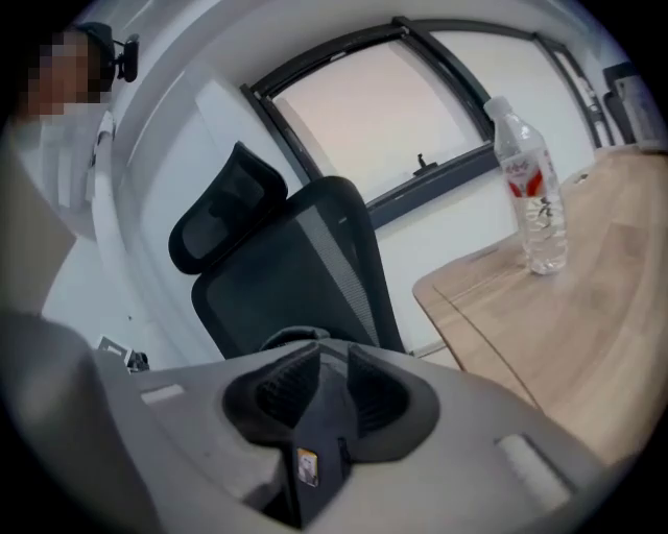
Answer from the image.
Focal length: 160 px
| pixel column 431, row 173 camera depth | 509 mm |
| nearer of pixel column 196, row 234 and pixel column 432, row 352 | pixel column 196, row 234 |
| Euclidean distance pixel column 265, row 234 to pixel column 221, row 315 | 249 mm |
| more distant: pixel column 445, row 314 or pixel column 221, row 315 | pixel column 221, row 315 |
| pixel column 243, row 192 distance from viewpoint | 266 mm |
| pixel column 265, row 234 z-depth | 300 mm |
